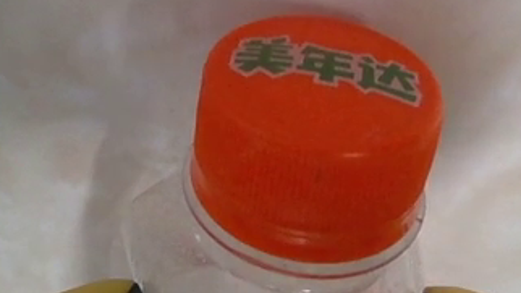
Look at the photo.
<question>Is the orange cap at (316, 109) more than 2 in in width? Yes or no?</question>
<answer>No.</answer>
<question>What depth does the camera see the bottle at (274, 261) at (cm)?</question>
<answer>7.2</answer>
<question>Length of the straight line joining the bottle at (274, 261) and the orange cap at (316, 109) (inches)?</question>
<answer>0.7</answer>
